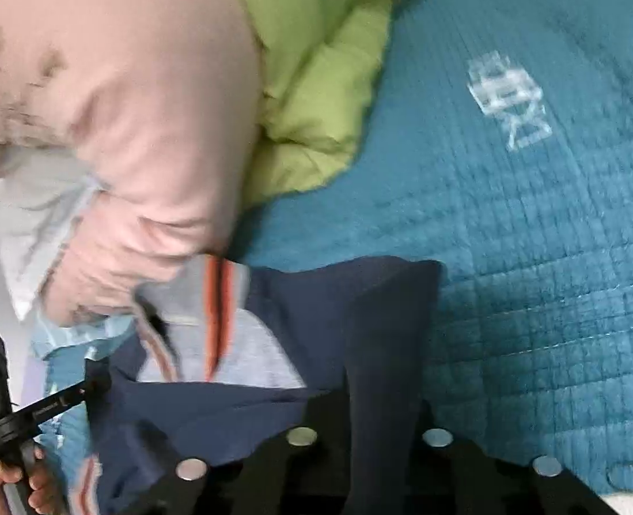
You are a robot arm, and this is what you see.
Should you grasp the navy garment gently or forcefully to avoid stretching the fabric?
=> Gently
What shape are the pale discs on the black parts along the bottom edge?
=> They are round.
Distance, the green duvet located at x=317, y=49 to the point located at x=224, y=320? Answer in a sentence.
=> The straight-line distance between the green duvet located at x=317, y=49 and the point located at x=224, y=320 is 20.9 cm.
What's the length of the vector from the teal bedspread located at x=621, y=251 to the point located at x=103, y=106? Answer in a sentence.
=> The distance from the teal bedspread located at x=621, y=251 to the point located at x=103, y=106 is 27.7 cm.
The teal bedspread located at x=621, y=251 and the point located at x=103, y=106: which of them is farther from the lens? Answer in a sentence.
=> Checking the teal bedspread located at x=621, y=251 against the point located at x=103, y=106, the farther from the camera turns out to be the point located at x=103, y=106.
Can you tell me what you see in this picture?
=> A navy and grey garment with orange stripes lies on a blue quilted bedspread, next to a pink pillow and some green bedding, with parts of a black gripper at the bottom edge.
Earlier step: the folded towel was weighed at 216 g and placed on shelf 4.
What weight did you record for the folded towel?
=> 216 g
